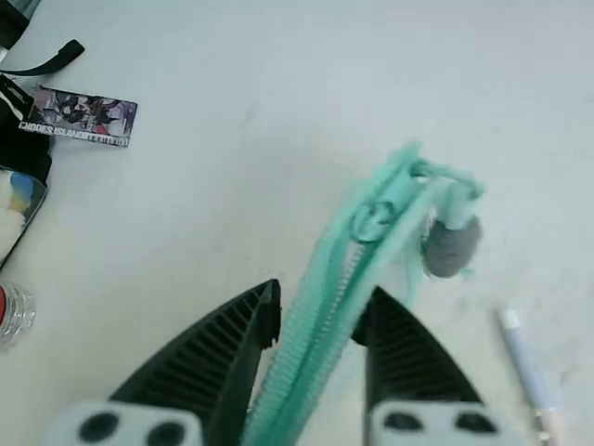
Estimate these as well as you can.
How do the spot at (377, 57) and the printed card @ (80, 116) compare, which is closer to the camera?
the spot at (377, 57)
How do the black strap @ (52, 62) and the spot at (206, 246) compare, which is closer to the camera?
the spot at (206, 246)
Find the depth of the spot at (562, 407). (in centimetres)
26.0 centimetres
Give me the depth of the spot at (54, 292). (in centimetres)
38.4 centimetres
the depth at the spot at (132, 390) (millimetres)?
84 millimetres
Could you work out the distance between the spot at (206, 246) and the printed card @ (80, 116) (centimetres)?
19.8 centimetres
